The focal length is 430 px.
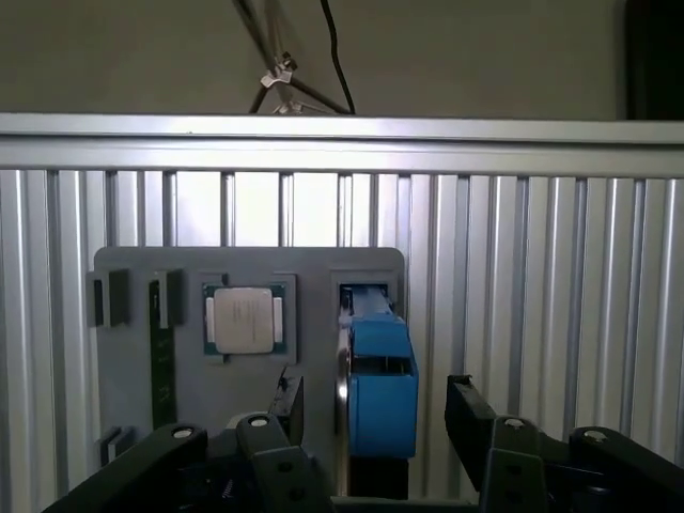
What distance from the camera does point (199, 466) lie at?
0.103m

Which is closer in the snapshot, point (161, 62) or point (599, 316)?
point (599, 316)

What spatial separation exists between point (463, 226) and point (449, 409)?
6.58 inches

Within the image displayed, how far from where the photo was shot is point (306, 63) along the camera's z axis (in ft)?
3.372

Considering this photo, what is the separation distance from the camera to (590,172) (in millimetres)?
289

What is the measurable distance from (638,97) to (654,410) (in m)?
1.028

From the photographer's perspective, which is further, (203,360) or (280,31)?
(280,31)

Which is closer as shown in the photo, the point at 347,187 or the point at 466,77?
the point at 347,187

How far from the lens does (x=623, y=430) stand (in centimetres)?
29.3

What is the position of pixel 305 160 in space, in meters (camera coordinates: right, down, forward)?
(-0.024, -0.068, 0.284)

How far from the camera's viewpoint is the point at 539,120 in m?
0.286

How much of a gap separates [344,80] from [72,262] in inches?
33.60

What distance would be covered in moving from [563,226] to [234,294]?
0.739ft

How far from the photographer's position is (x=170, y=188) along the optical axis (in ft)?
0.941

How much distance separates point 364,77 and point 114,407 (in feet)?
3.157

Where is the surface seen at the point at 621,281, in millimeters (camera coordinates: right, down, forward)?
(194, 13, 290)

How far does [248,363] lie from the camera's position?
281 mm

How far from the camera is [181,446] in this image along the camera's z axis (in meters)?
0.100

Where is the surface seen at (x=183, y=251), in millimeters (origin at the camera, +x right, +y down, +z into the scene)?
(-104, -7, 278)

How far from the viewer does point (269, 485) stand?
0.082m

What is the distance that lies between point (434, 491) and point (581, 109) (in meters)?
1.088
